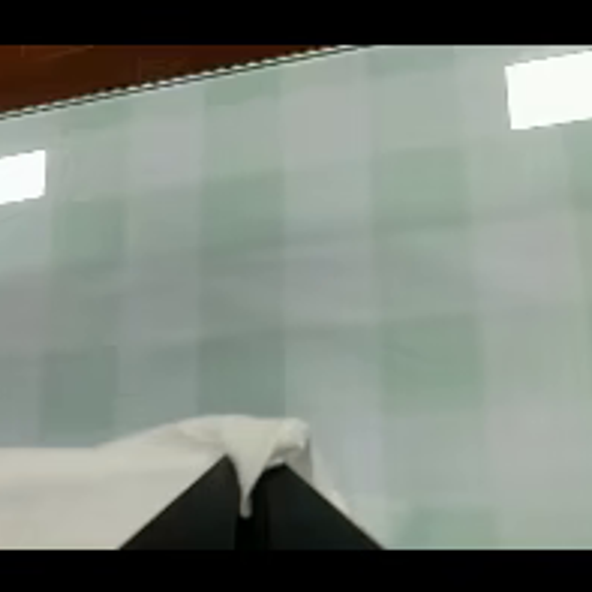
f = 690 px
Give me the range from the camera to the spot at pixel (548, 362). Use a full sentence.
The photo places the spot at pixel (548, 362) at a depth of 0.268 m.
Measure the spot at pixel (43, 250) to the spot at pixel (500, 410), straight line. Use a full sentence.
Between the spot at pixel (43, 250) and the spot at pixel (500, 410), the distance is 0.224 m.
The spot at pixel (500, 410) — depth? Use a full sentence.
Relative to the camera, the spot at pixel (500, 410) sits at a depth of 0.264 m.
